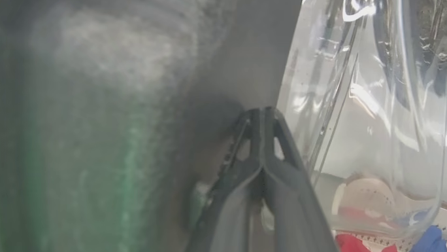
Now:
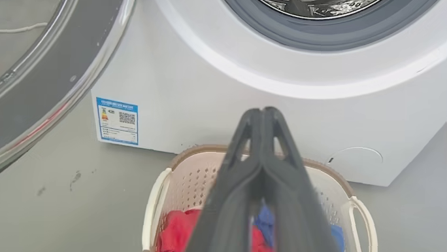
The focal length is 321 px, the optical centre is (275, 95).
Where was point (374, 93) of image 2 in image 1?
out of view
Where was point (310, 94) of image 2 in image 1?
out of view
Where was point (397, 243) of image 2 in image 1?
out of view
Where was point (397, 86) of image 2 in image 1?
out of view
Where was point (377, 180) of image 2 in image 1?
out of view
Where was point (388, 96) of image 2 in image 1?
out of view
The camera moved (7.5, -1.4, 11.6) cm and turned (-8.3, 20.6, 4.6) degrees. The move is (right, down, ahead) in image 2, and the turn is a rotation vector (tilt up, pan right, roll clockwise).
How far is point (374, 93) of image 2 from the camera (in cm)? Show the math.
Match in image 1: out of view, so can't triangulate
Depth ≈ 52.4 cm
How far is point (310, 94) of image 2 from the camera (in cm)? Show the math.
Match in image 1: out of view, so can't triangulate
Depth ≈ 53.0 cm
